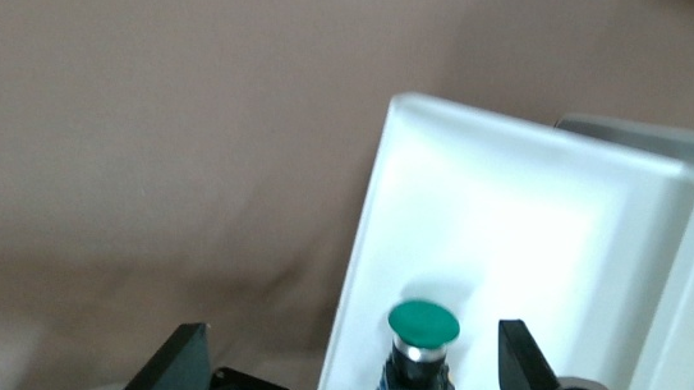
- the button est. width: 3.5 cm
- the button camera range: 24.5 cm
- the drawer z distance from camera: 26.4 cm
